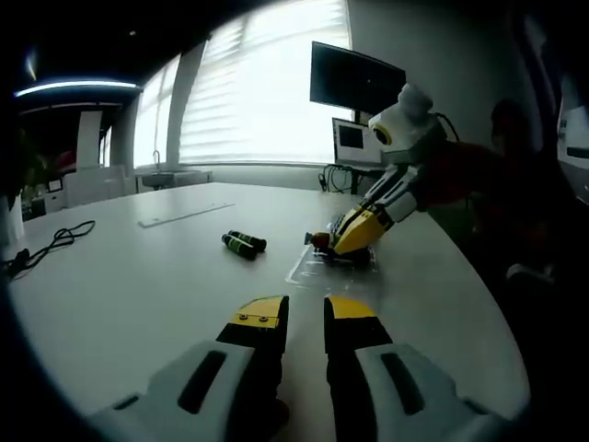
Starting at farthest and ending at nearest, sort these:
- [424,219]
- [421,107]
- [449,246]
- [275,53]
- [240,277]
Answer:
1. [275,53]
2. [424,219]
3. [449,246]
4. [240,277]
5. [421,107]

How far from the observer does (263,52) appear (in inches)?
54.04

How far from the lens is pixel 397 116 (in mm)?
168

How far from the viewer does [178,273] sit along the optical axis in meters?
0.22

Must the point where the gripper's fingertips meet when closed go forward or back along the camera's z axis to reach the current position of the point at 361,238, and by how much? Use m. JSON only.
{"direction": "forward", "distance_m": 0.077}

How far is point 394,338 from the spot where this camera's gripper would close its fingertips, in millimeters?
90

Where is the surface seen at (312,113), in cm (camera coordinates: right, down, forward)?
(8.7, -83.1, 138.8)

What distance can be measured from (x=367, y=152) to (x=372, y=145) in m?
0.06

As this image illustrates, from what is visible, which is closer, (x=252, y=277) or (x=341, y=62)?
(x=252, y=277)

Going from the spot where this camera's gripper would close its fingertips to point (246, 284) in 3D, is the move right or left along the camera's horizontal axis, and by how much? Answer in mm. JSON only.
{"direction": "left", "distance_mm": 61}

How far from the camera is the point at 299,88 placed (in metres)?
1.37

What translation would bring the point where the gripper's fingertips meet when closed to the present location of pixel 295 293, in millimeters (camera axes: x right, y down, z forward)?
(-3, 28, 73)

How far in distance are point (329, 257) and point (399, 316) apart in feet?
0.46

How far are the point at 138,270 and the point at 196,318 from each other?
0.15m

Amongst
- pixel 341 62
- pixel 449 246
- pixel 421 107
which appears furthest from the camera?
pixel 341 62

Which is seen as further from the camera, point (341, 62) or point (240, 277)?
point (341, 62)

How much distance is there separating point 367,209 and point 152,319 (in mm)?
253

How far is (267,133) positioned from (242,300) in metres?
1.64

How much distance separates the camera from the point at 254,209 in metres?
0.53

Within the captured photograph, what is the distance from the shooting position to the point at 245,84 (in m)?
1.54

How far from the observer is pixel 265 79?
145.4 centimetres

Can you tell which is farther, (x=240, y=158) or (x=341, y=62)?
(x=240, y=158)

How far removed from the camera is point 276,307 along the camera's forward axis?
102 millimetres

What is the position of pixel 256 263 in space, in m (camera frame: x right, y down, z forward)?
(-0.062, 0.061, 0.259)

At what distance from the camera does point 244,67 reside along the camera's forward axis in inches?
58.98

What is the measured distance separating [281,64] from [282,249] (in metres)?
1.78

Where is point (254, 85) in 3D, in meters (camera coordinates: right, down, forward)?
(-0.447, -1.274, 1.511)
